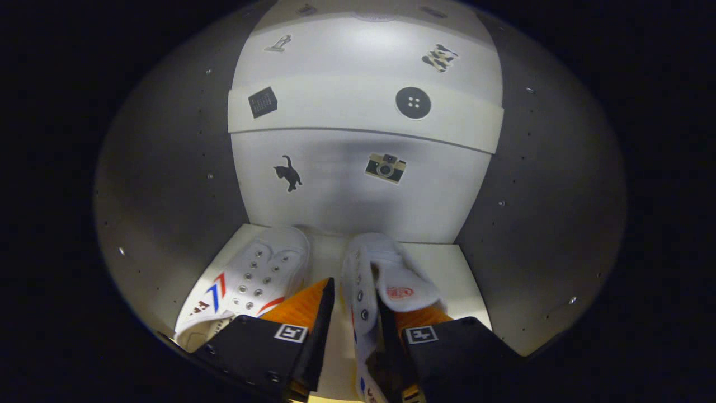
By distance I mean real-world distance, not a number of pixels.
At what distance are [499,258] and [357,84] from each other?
0.264 metres

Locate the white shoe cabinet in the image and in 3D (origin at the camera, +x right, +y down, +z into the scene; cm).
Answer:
(442, 262), at (10.7, 8.3, 22.0)

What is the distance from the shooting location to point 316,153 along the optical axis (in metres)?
0.203

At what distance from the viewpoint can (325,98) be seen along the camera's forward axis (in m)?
0.163

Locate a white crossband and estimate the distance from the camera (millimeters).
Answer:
[347, 107], 168 millimeters

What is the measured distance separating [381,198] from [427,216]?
7.2 cm

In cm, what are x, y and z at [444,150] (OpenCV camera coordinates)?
(9.6, -7.7, 18.9)

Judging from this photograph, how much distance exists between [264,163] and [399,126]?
0.177 metres

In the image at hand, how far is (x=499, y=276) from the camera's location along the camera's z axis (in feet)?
0.473

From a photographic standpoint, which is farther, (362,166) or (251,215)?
(251,215)

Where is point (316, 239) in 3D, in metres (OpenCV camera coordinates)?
(-0.067, 0.050, 0.256)

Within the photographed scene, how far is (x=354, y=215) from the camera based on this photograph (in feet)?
0.832

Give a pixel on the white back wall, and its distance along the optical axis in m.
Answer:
(358, 196), 0.235 m

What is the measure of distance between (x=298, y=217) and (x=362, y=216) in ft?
0.316

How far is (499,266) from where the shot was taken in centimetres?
15.0

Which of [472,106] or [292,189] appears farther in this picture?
[292,189]

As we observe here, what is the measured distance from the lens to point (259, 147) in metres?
0.199

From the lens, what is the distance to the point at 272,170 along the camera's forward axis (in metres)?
0.219

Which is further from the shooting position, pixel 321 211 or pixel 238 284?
pixel 321 211

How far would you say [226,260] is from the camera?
0.184m
